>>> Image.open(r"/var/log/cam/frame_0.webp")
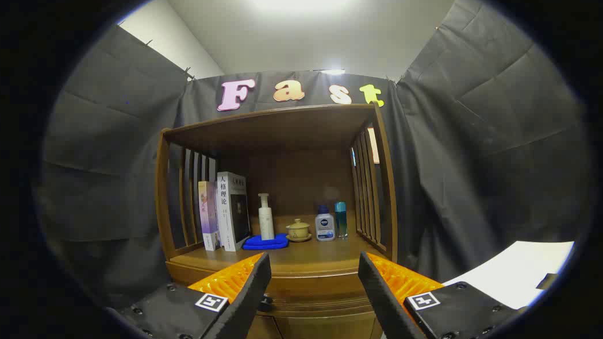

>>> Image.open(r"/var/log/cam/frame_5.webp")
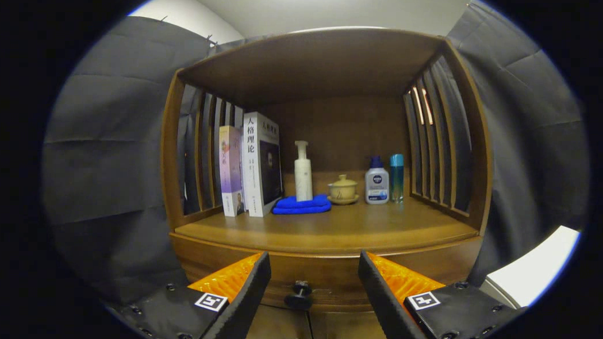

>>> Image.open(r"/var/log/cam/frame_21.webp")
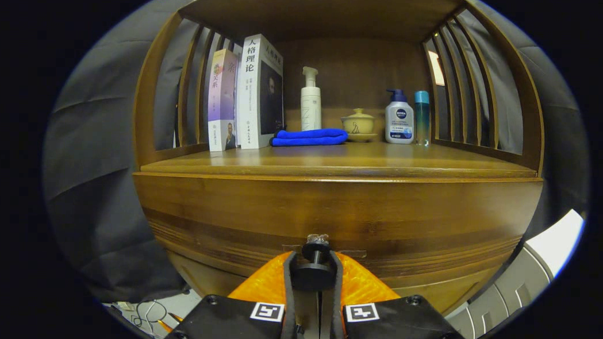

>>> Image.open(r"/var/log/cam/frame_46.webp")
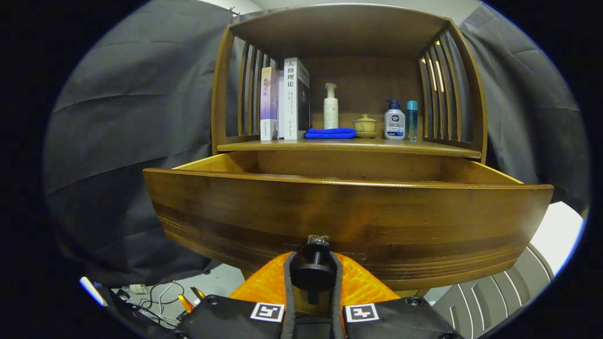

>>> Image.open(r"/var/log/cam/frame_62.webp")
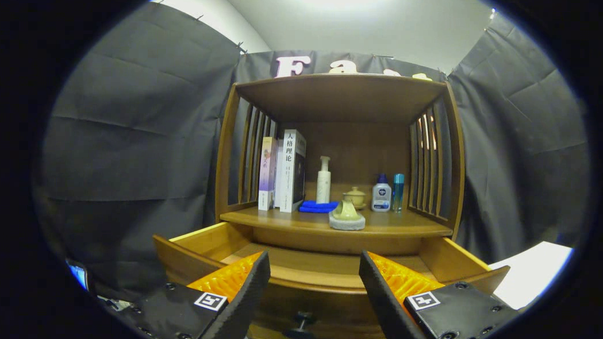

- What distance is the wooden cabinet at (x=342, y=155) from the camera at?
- About 69.0 cm.
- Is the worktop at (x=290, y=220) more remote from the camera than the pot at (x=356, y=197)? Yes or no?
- no
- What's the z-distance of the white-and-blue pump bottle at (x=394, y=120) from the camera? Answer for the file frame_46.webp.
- It's about 47.5 cm away.
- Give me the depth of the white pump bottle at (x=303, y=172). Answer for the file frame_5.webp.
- 47.4 cm from the camera.
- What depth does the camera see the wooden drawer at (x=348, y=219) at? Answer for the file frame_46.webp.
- Depth: 14.4 cm.
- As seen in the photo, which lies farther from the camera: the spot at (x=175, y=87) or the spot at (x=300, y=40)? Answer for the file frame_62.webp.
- The spot at (x=300, y=40), by depth.
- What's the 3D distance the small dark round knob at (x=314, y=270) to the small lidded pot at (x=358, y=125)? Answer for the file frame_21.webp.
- 32.5 cm
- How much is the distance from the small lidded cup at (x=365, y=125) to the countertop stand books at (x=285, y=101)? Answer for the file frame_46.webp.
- The distance is about 23.5 cm.
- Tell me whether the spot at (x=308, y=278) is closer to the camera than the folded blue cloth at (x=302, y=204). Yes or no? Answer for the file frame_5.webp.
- yes
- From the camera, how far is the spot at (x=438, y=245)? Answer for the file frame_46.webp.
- Roughly 13.1 cm.
